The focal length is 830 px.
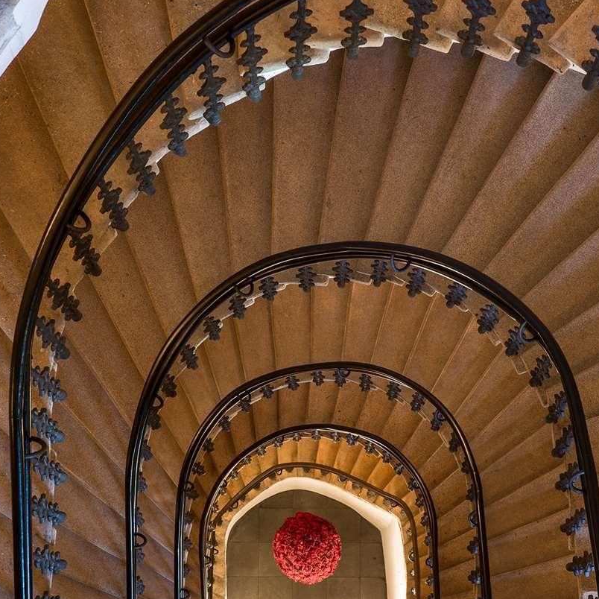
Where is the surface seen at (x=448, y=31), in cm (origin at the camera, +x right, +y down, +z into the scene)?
(63, -113, 349)

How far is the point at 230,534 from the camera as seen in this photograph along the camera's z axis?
40.6ft

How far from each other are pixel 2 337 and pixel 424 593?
22.6 ft

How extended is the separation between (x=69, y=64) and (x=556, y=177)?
99.8 inches

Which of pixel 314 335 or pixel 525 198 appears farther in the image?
pixel 314 335

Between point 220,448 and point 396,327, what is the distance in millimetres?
2684

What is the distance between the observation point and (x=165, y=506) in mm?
6444

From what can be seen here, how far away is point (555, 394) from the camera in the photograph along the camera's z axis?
392cm

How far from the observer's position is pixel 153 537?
6.19m

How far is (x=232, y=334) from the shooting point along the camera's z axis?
6435 millimetres

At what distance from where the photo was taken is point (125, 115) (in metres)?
2.91

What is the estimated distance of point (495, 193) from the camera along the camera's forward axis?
454 centimetres

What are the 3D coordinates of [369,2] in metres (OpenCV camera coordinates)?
(0.31, -1.29, 3.61)

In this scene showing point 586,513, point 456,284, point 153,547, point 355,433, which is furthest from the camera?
point 355,433

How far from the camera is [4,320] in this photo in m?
3.32

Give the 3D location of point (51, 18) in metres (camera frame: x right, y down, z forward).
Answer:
(-1.03, -1.17, 3.47)

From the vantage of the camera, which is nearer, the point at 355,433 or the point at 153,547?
the point at 153,547

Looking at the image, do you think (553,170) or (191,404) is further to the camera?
(191,404)

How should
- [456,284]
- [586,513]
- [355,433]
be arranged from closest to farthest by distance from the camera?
[586,513] < [456,284] < [355,433]

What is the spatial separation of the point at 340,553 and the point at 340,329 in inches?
205

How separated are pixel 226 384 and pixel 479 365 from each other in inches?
77.8

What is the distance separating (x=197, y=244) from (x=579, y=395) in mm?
2454

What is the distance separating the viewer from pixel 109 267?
4952 mm
